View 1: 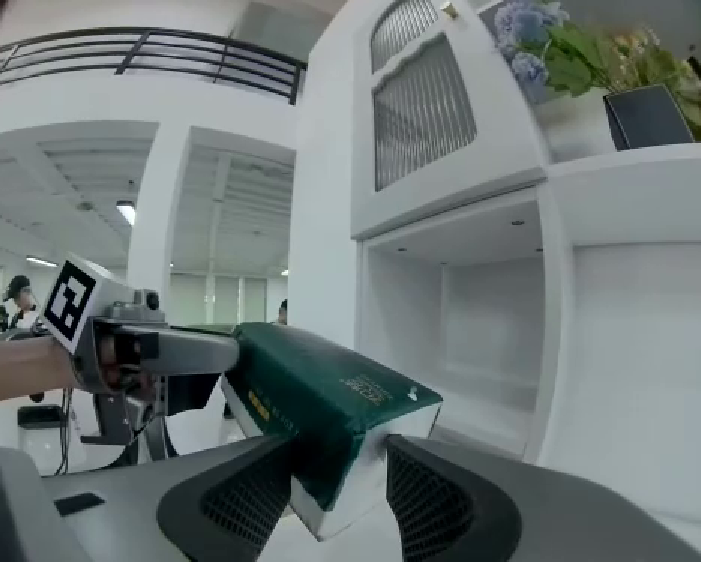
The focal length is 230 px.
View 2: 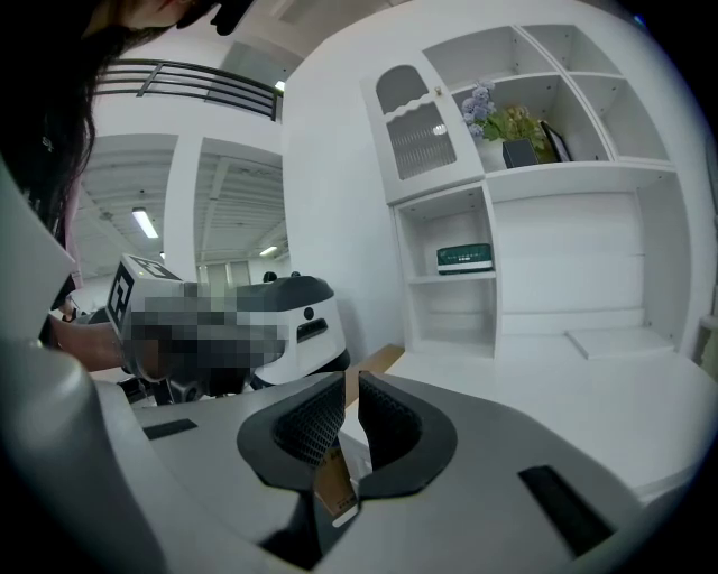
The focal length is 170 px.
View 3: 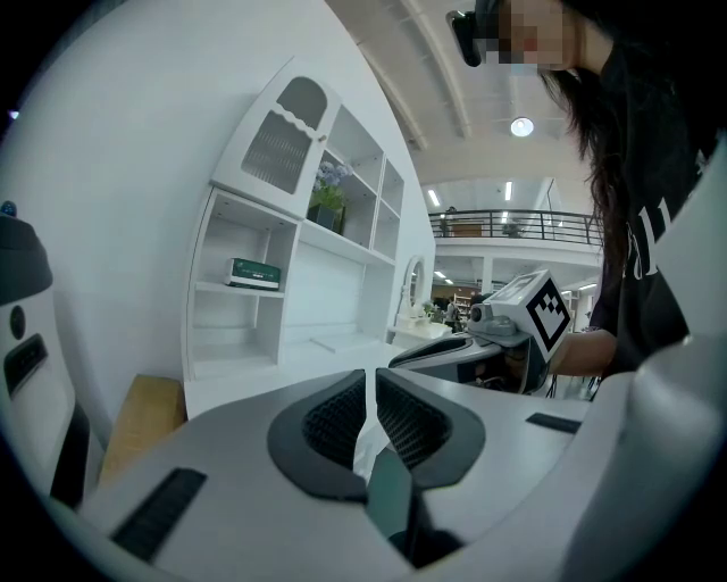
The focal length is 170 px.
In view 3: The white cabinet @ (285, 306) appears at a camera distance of 53 cm.
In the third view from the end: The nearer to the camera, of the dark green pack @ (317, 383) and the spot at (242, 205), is the dark green pack @ (317, 383).
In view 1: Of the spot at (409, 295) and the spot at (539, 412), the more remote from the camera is the spot at (409, 295).
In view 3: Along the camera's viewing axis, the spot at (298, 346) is 76 cm out.
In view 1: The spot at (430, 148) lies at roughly 28 cm from the camera.
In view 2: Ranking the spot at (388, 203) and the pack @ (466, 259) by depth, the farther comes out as the spot at (388, 203).
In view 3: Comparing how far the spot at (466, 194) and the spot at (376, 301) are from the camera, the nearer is the spot at (376, 301).
